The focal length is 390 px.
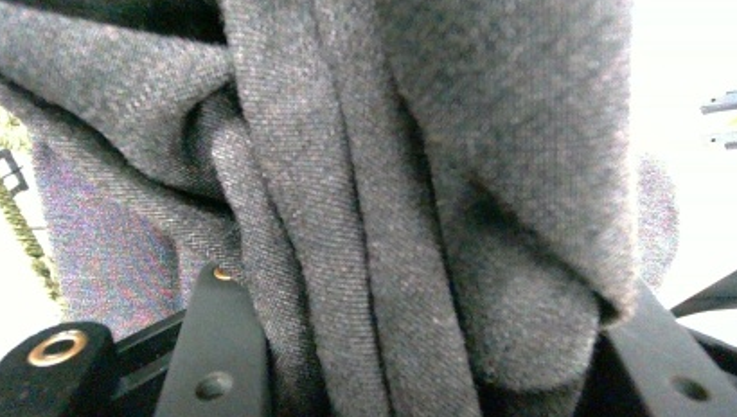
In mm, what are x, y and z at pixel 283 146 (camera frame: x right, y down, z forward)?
(-13, -10, 61)

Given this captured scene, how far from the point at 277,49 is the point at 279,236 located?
0.099 feet

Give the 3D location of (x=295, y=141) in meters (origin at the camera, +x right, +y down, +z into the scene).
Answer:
(-0.011, -0.011, 0.061)

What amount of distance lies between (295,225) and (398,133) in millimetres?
22

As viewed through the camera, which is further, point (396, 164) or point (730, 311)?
point (730, 311)

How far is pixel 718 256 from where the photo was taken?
1.120 ft

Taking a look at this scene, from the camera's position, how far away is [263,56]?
0.06m

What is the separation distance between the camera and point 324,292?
63 millimetres

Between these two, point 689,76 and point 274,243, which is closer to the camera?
point 274,243

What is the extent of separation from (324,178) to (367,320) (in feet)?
0.08

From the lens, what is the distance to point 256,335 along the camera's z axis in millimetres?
66

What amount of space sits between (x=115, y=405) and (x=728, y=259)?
45.5 cm

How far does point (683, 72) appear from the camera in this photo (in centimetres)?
34.3

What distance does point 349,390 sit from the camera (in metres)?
0.06

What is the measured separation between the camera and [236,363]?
61 millimetres

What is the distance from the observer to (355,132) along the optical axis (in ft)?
0.20

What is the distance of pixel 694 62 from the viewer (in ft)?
1.13

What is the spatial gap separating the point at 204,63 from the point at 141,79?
0.036ft

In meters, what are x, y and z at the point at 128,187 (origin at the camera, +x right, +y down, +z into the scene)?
(-0.047, -0.004, 0.075)

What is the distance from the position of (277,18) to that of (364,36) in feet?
0.05
